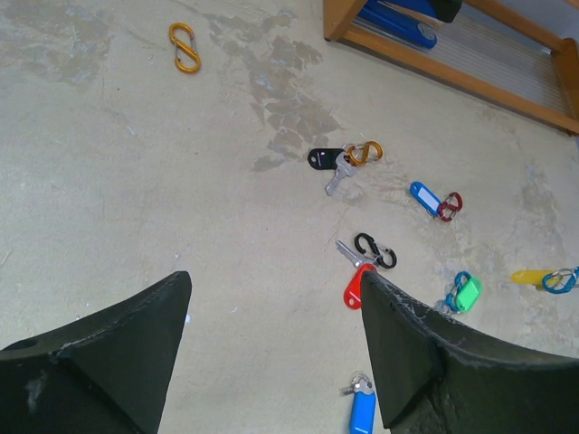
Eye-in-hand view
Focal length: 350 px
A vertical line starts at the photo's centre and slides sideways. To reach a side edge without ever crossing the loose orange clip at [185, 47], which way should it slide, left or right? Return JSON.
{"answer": "right"}

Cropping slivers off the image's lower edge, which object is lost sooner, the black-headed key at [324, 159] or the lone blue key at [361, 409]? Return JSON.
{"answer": "the lone blue key"}

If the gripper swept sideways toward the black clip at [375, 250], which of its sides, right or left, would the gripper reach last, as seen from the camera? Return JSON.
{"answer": "right"}

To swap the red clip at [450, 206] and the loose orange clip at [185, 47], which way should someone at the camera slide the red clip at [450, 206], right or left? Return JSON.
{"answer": "left"}

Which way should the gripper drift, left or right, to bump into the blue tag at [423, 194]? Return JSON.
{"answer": "right"}

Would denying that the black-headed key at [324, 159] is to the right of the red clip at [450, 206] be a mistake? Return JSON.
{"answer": "no"}

